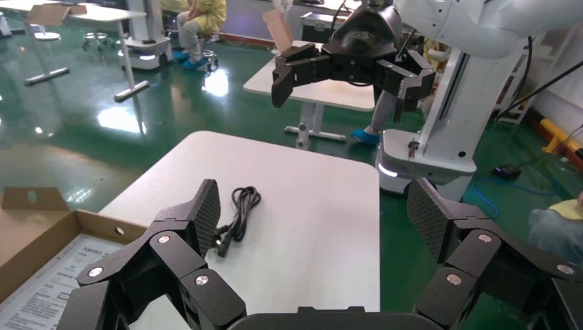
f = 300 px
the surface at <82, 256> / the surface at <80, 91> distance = 3.00 metres
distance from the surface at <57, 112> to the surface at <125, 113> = 0.54 metres
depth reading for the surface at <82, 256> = 0.53 metres
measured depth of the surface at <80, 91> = 2.85 metres
